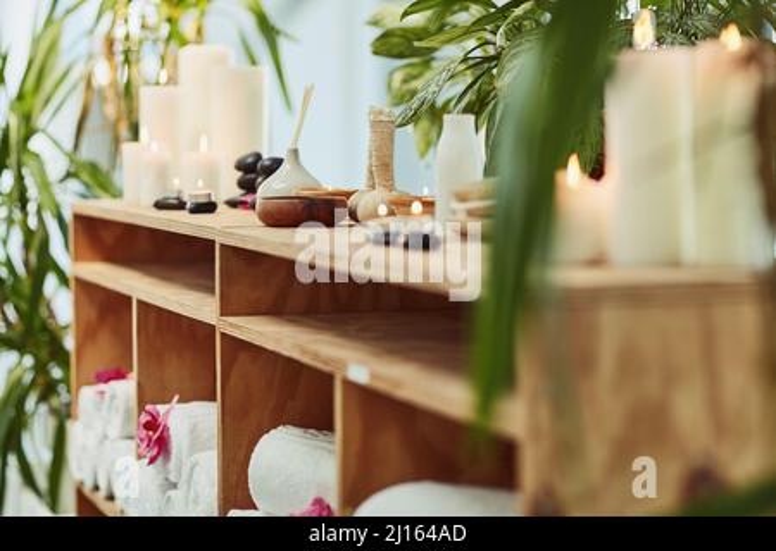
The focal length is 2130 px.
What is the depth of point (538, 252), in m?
1.712
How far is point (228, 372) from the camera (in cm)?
272.2
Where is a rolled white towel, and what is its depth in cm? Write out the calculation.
Pixel: (438, 501)
Endpoints: (356, 510), (516, 500)
Size in pixels = √((516 − 356)² + (510 − 500)²) = 160 px
Physical size ≈ 16.6 cm
Distance = focal length × physical size ÷ size in pixels = 2130 × 16.6 ÷ 160 = 221.0 cm
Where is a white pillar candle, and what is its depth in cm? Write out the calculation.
Pixel: (650, 154)
Endpoints: (649, 264), (650, 16)
Size in pixels = √((650 − 649)² + (264 − 16)²) = 248 px
Physical size ≈ 23.1 cm
Distance = focal length × physical size ÷ size in pixels = 2130 × 23.1 ÷ 248 = 198.4 cm
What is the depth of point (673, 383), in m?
1.934
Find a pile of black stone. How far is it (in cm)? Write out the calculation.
Pixel: (252, 178)
Endpoints: (233, 207), (264, 157)
Size in pixels = √((264 − 233)² + (207 − 157)²) = 59 px
Physical size ≈ 8.8 cm
Distance = focal length × physical size ÷ size in pixels = 2130 × 8.8 ÷ 59 = 317.7 cm
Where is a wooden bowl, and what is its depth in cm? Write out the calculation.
Pixel: (299, 210)
Endpoints: (257, 212), (347, 207)
Size in pixels = √((347 − 257)² + (212 − 207)²) = 90 px
Physical size ≈ 11.0 cm
Distance = focal length × physical size ÷ size in pixels = 2130 × 11.0 ÷ 90 = 260.3 cm
